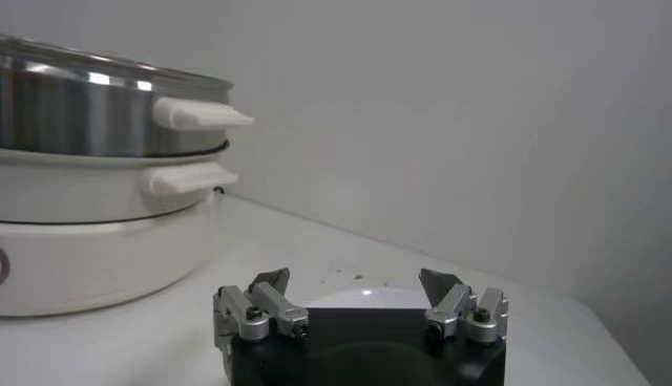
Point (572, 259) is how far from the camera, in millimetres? Around 529 millimetres.
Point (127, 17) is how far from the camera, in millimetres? Around 690 millimetres.
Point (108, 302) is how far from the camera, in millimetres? Around 309 millimetres.
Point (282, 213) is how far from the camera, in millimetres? Around 658 millimetres.
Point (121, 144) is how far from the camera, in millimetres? Around 271 millimetres.
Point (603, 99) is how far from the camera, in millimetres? Around 472 millimetres.
